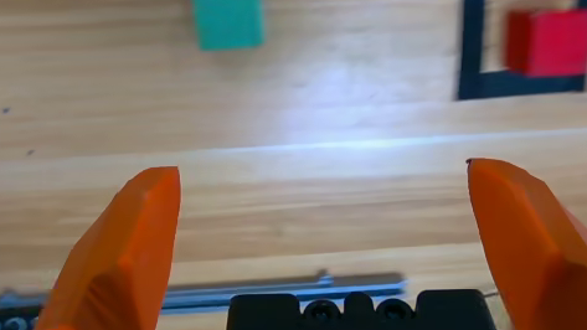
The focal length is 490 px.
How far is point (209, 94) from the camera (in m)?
0.35
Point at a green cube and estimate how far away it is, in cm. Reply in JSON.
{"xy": [227, 11], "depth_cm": 29.5}
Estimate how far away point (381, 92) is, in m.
0.36
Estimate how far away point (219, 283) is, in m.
0.40
